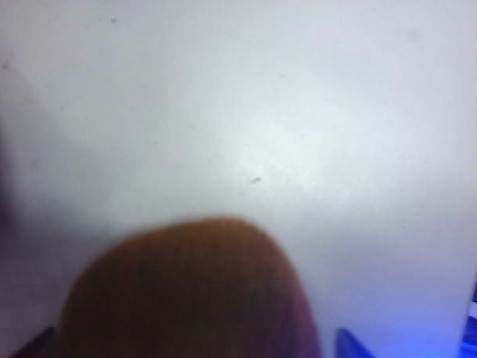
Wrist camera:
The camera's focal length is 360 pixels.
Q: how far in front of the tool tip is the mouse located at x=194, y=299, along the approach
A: 0.012 m
